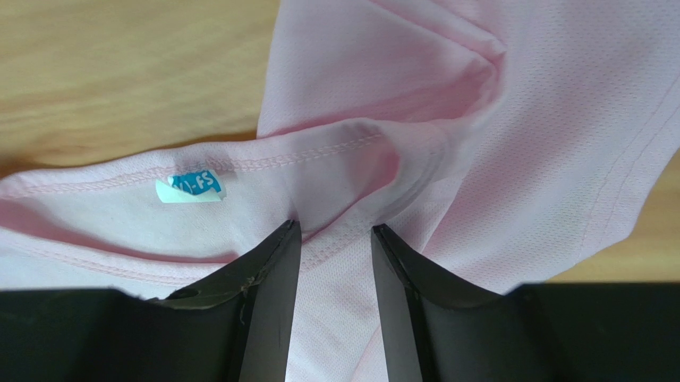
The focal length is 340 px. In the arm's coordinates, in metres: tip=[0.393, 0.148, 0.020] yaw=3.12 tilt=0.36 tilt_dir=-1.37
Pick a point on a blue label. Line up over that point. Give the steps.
Blue label: at (194, 183)
Going straight down, the gripper lands at: (334, 229)
Gap right in the picture ≈ -0.058 m
Gap up in the picture ≈ 0.022 m
Picture right, in the arm's axes = (cos(yaw), sin(yaw)) = (cos(3.12), sin(3.12)) = (-1.000, 0.022)
Picture up, in the arm's axes = (-sin(yaw), cos(yaw)) = (-0.022, -1.000)
Move = gap right · picture right + gap up · picture up = -0.058 · (-1.000, 0.022) + 0.022 · (-0.022, -1.000) = (0.058, -0.023) m
New position = tip + move = (0.393, 0.148) + (0.058, -0.023) = (0.451, 0.125) m
Length of the move = √(0.058² + (-0.023)²) = 0.062 m
Lined up already (within 0.02 m)? 0.062 ≥ 0.02, so no
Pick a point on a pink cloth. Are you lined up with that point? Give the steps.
Pink cloth: at (470, 117)
Going straight down, the gripper lands at: (334, 229)
Gap right in the picture ≈ 0.049 m
Gap up in the picture ≈ 0.052 m
Picture right, in the arm's axes = (cos(yaw), sin(yaw)) = (cos(3.12), sin(3.12)) = (-1.000, 0.022)
Picture up, in the arm's axes = (-sin(yaw), cos(yaw)) = (-0.022, -1.000)
Move = gap right · picture right + gap up · picture up = 0.049 · (-1.000, 0.022) + 0.052 · (-0.022, -1.000) = (-0.050, -0.051) m
New position = tip + move = (0.393, 0.148) + (-0.050, -0.051) = (0.343, 0.097) m
Length of the move = √((-0.050)² + (-0.051)²) = 0.071 m
Lined up (within 0.02 m)? 0.071 ≥ 0.02, so no
